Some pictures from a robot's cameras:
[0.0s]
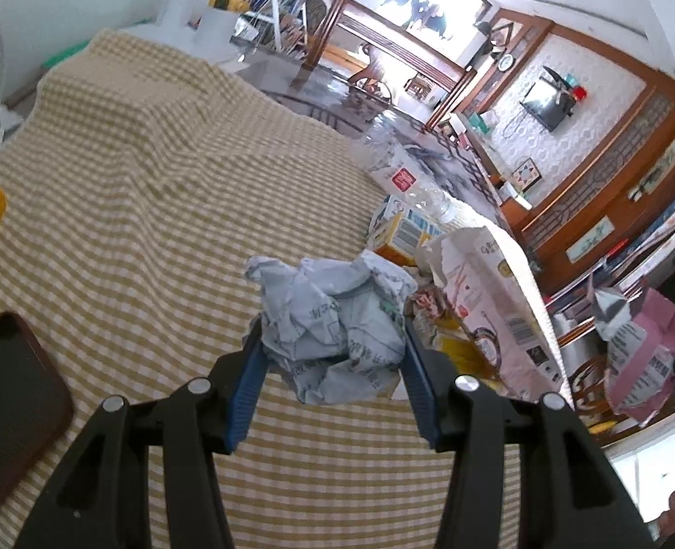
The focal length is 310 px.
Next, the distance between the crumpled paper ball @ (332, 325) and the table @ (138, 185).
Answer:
~0.202 m.
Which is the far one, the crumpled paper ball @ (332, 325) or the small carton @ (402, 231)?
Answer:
The small carton.
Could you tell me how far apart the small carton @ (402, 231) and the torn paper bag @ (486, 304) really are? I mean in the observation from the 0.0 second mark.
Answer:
~0.092 m.
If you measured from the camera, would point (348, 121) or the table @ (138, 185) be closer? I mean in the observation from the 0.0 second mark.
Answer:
The table @ (138, 185).
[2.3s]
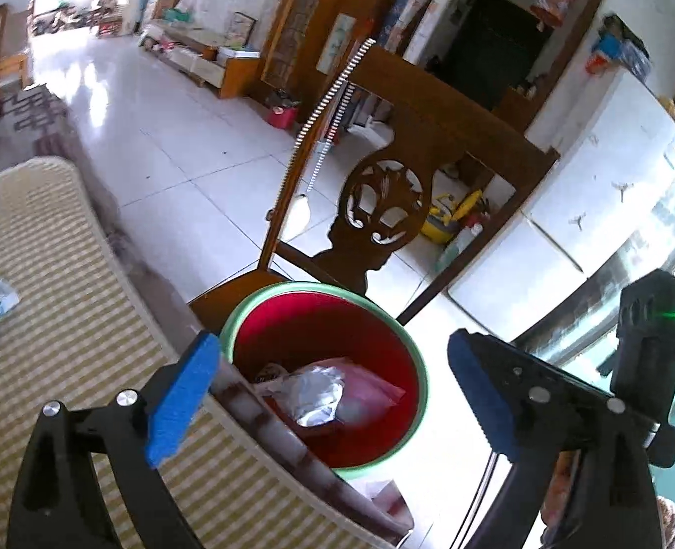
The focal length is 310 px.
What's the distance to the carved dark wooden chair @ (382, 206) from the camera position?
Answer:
~0.549 m.
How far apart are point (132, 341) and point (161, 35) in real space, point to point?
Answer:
~3.621 m.
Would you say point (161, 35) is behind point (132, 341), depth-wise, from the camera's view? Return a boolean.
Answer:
True
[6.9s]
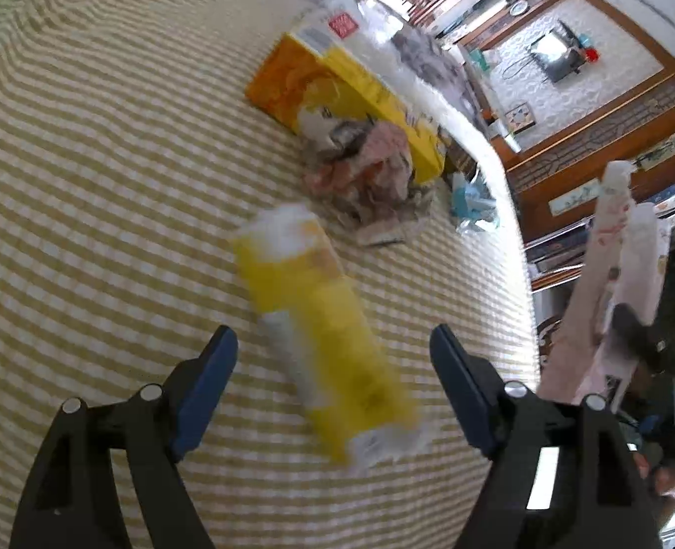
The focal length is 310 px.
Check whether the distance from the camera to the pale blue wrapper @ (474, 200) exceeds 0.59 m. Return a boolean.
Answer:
False
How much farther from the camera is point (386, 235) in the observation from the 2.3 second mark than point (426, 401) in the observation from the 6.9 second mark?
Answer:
0.384 m.
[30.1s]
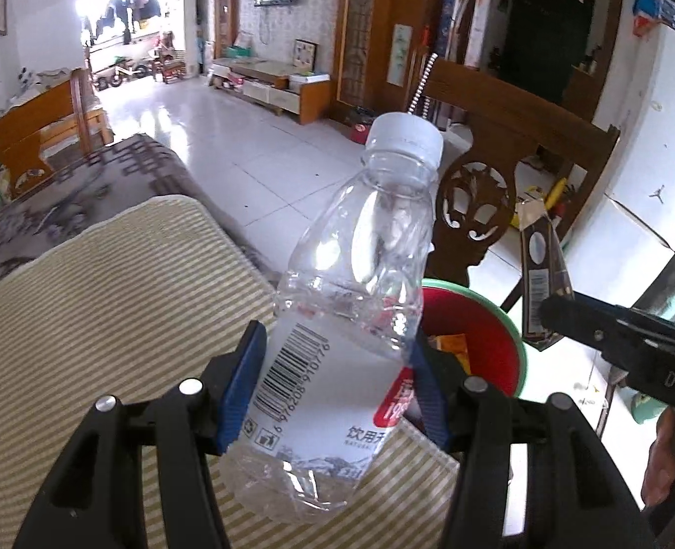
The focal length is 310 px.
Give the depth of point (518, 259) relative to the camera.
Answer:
~1.498 m.
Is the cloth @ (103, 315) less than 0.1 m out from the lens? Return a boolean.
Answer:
False
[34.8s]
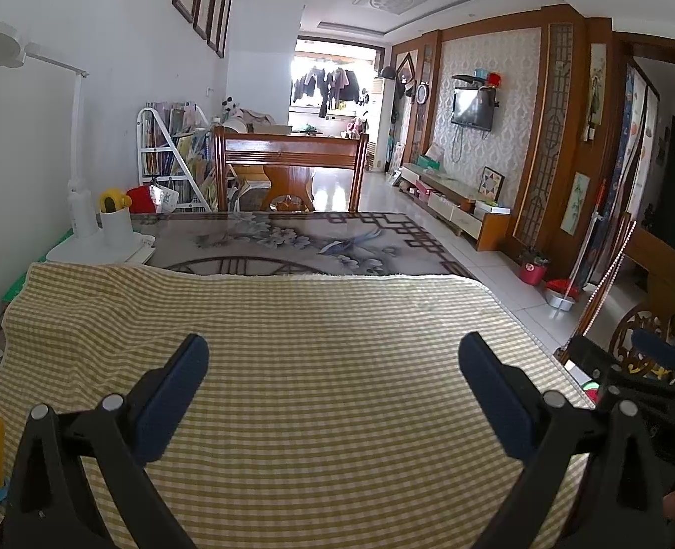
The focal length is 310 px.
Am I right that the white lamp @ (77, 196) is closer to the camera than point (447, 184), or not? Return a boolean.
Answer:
True
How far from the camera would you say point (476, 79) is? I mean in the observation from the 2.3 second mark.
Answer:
~2.737 m.
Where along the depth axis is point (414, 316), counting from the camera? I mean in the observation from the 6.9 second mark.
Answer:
~0.206 m.
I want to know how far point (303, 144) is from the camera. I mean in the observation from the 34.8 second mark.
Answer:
~0.742 m.
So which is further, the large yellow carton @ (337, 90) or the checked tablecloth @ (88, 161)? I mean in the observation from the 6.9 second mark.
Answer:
The large yellow carton.
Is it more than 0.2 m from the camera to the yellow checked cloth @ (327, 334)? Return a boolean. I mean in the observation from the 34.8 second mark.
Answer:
True
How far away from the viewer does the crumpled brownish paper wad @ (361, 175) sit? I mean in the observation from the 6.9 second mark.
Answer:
~0.157 m.
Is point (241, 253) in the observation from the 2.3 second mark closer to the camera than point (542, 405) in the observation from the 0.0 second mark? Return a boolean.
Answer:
False
